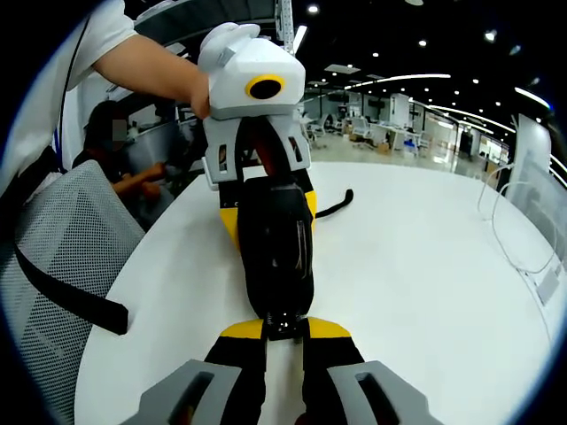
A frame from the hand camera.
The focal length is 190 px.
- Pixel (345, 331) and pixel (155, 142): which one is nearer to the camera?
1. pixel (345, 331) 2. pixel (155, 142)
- 1
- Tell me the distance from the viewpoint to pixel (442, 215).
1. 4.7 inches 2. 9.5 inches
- 2
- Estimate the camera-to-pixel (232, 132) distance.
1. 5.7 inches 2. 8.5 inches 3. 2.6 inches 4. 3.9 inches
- 1
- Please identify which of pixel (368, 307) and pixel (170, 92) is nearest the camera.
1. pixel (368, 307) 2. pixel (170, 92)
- 1
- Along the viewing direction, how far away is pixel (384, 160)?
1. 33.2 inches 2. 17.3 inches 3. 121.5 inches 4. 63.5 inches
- 3
